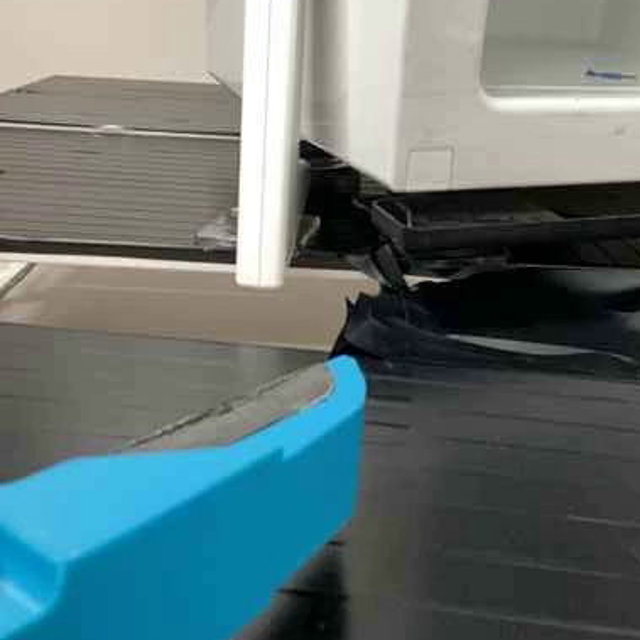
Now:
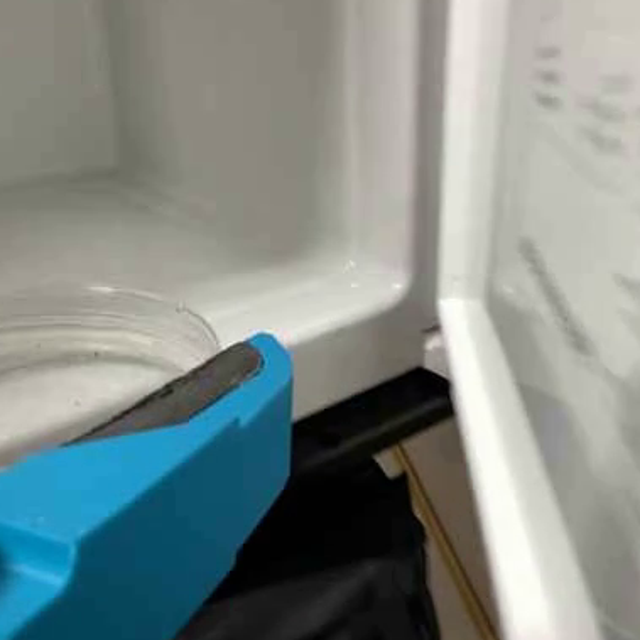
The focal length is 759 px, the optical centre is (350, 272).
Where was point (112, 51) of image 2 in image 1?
out of view
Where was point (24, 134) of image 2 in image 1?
[544, 2]
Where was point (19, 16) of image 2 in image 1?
out of view
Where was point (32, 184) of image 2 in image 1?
[540, 41]
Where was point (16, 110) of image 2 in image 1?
out of view
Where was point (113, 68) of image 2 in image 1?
out of view
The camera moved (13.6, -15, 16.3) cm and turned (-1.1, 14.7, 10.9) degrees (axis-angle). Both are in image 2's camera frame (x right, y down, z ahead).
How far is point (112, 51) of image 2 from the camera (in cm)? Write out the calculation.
In image 1: out of view, so can't triangulate
Estimated depth ≈ 42.4 cm
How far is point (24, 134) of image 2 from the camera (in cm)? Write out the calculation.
In image 1: (544, 2)
Lens distortion: small
Corrected for the turn = (544, 2) rotated by (1.1, -14.7, -10.9) degrees = (292, -21)
Disparity in x = 292 - 24 = 268 px
Pixels from centre = 292 - 350 = -58 px
Depth = (focal length · move right - pixels from centre · move ahead) / disparity = (759 · 13.6 - (-58) · 16.3) / 268 = (10322.4 - (-945.4)) / 268 = 11267.8 / 268 = 42.0 cm
